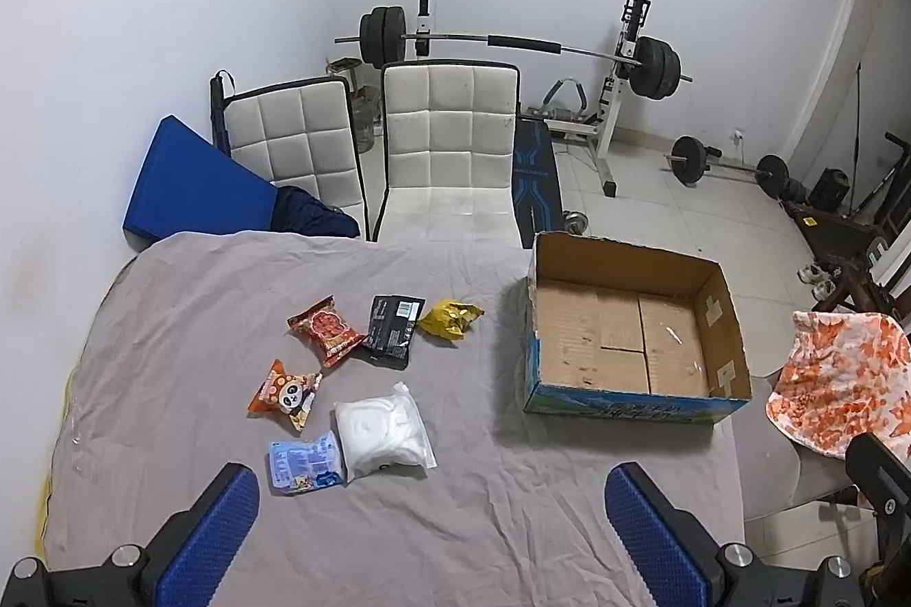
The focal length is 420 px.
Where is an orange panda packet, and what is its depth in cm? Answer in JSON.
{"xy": [286, 399], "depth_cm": 56.0}
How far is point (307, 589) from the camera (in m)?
0.457
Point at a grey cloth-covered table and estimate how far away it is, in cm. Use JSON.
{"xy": [360, 549], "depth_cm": 48.8}
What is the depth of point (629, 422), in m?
0.573
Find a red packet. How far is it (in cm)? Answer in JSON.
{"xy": [327, 331], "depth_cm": 63.5}
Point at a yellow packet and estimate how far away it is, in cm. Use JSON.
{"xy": [451, 317], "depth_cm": 62.1}
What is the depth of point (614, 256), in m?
0.629
